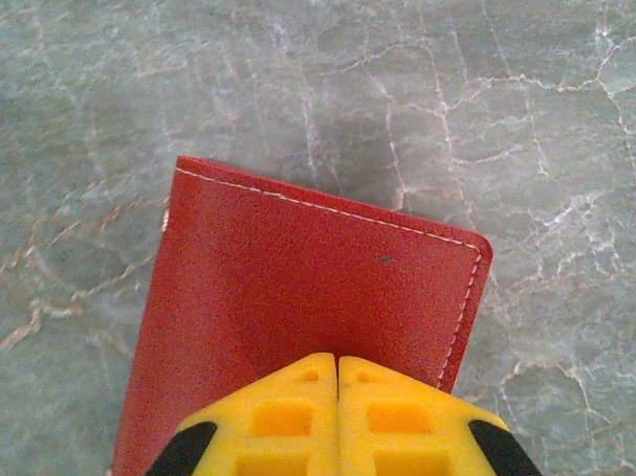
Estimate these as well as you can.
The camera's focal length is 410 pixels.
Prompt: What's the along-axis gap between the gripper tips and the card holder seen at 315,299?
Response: 0.019 metres

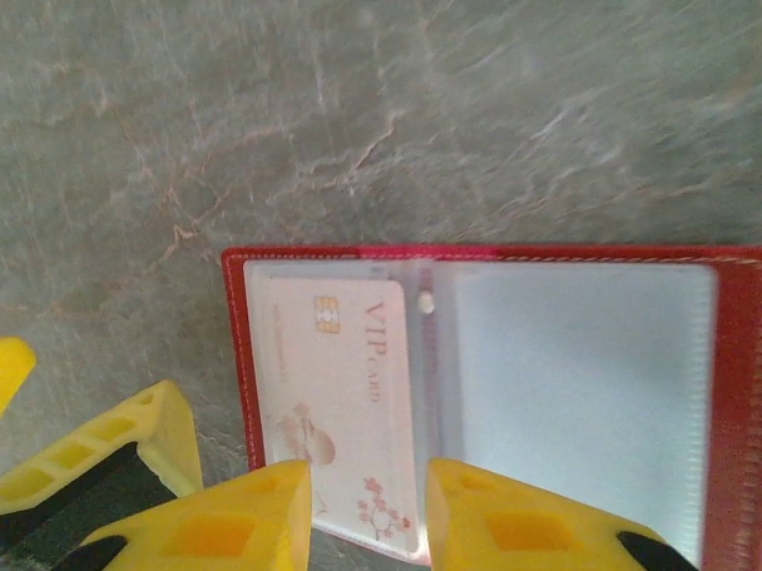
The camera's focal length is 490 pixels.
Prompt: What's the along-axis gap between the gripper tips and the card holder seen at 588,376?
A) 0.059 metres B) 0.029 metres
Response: B

